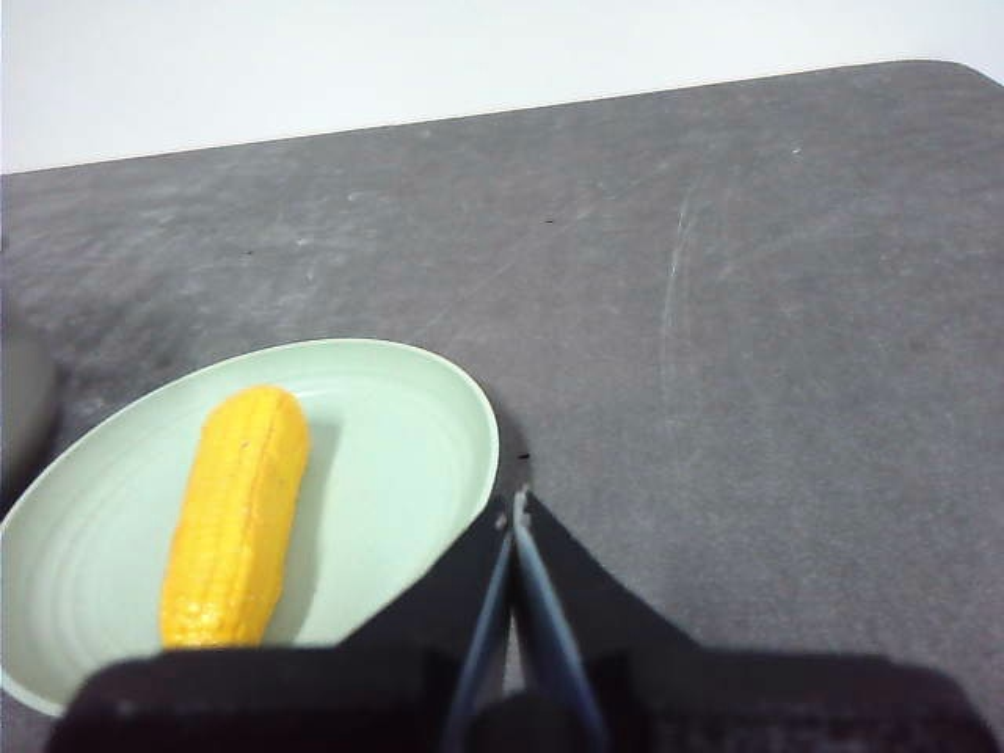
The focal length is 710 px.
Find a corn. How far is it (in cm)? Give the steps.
Location: (221, 592)
Opposite edges: (183, 509), (289, 530)
Apparent size = √((289 - 183)² + (530 - 509)²) = 108 px
Actual size ≈ 3.8 cm
Distance from the camera = focal length × actual size / apparent size = 710 × 3.8 / 108 = 25.0 cm
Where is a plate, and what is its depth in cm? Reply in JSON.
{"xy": [399, 477], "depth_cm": 30.6}
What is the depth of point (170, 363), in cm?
42.3
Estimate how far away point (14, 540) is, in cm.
28.1
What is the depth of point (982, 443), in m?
0.282
